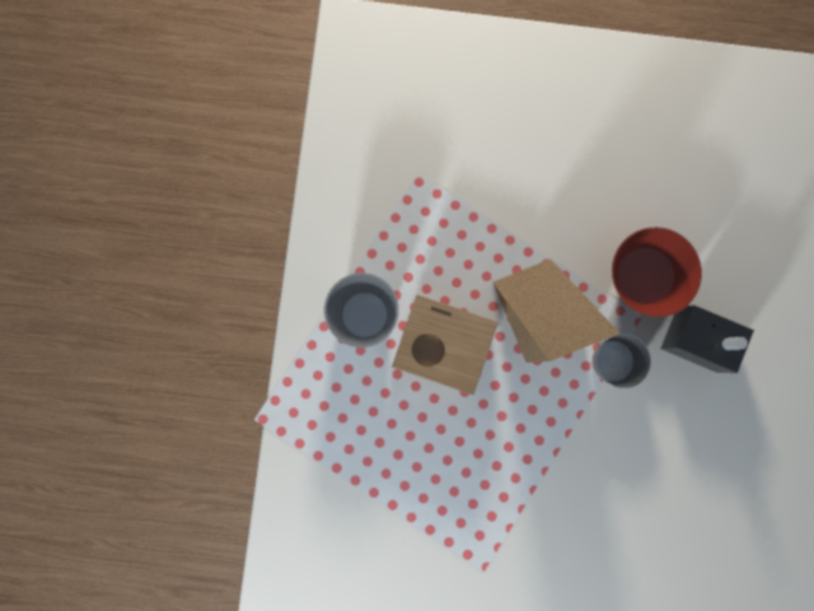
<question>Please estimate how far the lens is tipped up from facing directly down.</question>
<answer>around 5°</answer>
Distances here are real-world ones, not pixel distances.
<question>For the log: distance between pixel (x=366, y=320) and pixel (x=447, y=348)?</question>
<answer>around 13 centimeters</answer>
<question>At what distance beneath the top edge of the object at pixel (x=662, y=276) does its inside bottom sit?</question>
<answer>around 4 centimeters</answer>
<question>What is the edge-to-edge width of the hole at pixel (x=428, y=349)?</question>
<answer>around 4 centimeters</answer>
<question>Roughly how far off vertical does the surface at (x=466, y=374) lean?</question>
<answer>around 90°</answer>
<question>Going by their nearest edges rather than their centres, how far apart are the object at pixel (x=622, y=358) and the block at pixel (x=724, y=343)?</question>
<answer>around 3 centimeters</answer>
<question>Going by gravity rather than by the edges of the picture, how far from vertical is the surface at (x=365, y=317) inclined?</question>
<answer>around 90°</answer>
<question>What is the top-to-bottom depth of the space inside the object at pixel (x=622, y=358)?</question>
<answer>around 5 centimeters</answer>
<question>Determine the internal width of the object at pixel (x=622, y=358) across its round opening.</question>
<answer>around 7 centimeters</answer>
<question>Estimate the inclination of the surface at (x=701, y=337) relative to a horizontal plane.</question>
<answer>around 1°</answer>
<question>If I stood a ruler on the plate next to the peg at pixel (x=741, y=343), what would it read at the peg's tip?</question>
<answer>around 4 centimeters</answer>
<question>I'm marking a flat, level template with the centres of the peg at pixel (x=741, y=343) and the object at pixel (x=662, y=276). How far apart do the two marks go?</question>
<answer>around 12 centimeters</answer>
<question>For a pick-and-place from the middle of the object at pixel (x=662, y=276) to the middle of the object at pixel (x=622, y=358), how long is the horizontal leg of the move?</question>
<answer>around 12 centimeters</answer>
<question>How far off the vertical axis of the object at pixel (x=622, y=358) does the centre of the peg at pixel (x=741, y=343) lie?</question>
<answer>around 13 centimeters</answer>
